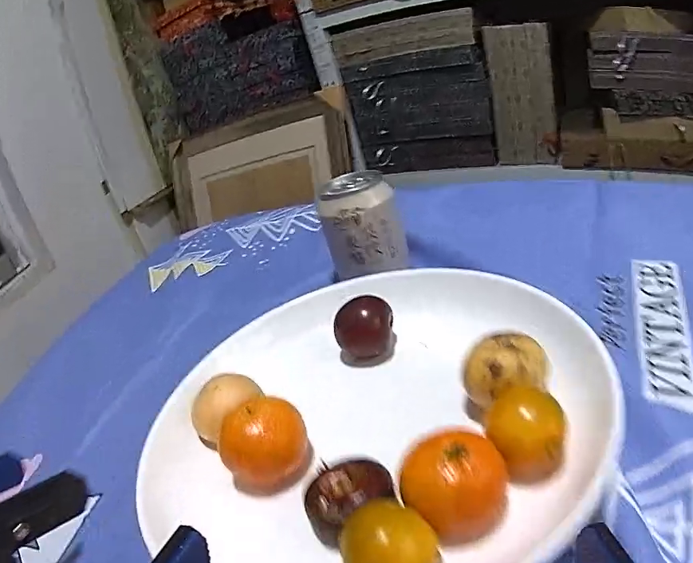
Is it the case that the spot at pixel column 190, row 80 is closer to the camera than the spot at pixel column 665, row 254? True or false? Answer: False.
How far back from the lens is the spot at pixel column 441, row 299? Answer: It's about 32.8cm away.
Of the spot at pixel column 376, row 293 and the spot at pixel column 418, row 99, which sits deeper in the scene? Answer: The spot at pixel column 418, row 99 is more distant.
Checking: how far is the spot at pixel column 340, row 140 from my camera right now? Answer: 135.4cm, roughly.
How far away does the spot at pixel column 438, row 208 sit from the point where this was shot? Answer: 51.3cm.
How far is it from the spot at pixel column 376, row 293 over to the spot at pixel column 340, row 140? Answer: ~108.4cm
